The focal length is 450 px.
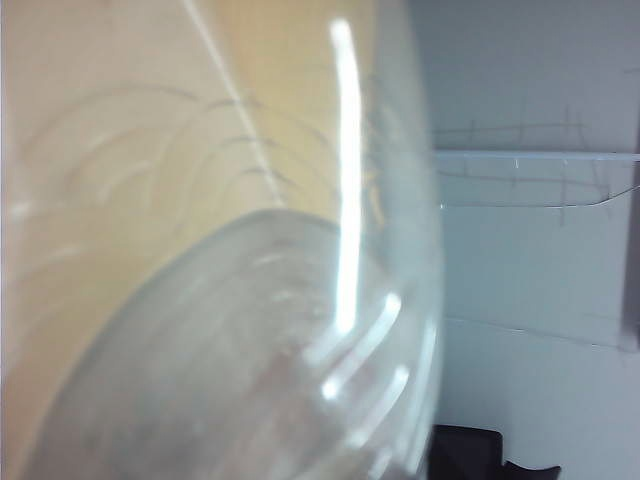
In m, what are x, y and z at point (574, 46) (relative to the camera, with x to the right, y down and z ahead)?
(0.855, -0.660, 1.569)

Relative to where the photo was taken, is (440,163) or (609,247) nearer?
(609,247)

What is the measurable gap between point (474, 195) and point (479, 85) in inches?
15.92

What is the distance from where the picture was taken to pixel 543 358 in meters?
1.607

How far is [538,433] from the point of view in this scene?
1.609 meters

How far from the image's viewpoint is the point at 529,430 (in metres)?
1.620

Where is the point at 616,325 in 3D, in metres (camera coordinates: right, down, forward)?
(0.971, 0.290, 1.526)

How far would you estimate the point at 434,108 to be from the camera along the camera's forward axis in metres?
1.742

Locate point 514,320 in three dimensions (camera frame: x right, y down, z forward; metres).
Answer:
(0.678, 0.294, 1.640)

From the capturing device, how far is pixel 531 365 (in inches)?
63.76

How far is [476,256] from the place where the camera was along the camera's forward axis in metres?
1.688

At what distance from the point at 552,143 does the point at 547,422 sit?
3.206ft

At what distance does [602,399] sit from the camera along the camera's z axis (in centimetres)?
153.8

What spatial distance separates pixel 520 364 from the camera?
1.632 metres

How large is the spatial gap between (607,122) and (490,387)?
1.005 m

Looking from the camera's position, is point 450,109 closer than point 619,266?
No

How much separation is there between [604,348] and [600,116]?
30.85 inches

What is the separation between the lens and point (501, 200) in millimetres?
1661

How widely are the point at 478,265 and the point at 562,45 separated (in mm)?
816

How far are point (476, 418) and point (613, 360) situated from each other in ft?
1.656
